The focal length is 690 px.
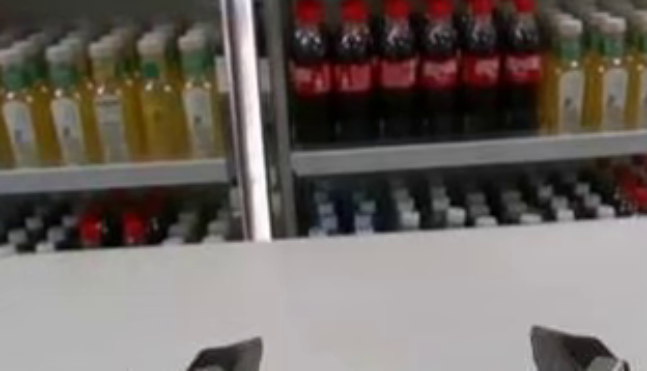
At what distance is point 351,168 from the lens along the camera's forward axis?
116.2cm

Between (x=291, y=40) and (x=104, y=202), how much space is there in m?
0.49

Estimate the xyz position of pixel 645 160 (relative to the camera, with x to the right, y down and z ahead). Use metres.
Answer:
(0.647, -0.050, 1.326)

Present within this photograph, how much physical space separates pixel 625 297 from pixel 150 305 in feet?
1.18

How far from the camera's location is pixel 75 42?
1.19 m

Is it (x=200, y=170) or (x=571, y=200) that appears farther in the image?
(x=571, y=200)

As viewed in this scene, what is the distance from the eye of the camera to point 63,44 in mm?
1172

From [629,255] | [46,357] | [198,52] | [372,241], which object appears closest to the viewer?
[46,357]

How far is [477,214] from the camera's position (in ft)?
4.06

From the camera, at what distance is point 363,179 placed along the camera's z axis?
1.41m

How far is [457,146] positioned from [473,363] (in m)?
0.74

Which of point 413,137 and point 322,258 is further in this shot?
point 413,137

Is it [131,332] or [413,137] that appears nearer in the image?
[131,332]

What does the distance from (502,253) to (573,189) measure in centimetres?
81.4

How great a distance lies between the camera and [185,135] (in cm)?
118.0

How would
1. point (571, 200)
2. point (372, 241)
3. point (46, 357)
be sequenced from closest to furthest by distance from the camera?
1. point (46, 357)
2. point (372, 241)
3. point (571, 200)

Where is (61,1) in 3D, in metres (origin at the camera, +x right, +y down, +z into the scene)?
(-0.522, -0.369, 1.433)

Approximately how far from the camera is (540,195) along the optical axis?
4.256 feet

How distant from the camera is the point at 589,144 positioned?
3.732ft

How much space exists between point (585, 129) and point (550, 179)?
231mm

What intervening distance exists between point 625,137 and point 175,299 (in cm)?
87.5

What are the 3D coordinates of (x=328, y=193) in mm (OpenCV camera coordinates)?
(14, 17, 1403)

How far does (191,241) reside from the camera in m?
1.26
